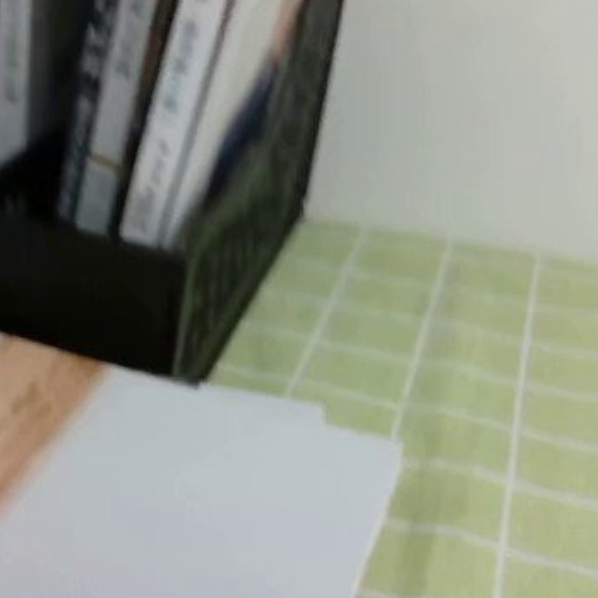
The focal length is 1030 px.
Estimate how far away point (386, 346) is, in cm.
47.3
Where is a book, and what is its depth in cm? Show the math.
Position in the image: (155, 161)
Opposite edges: (153, 100), (199, 113)
Size in the image = √((199 − 153)² + (113 − 100)²) = 48 px
Actual size ≈ 1.6 cm
Depth = focal length × actual size / size in the image = 1030 × 1.6 / 48 = 34.3 cm
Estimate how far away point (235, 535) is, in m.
0.30
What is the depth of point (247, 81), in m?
0.37
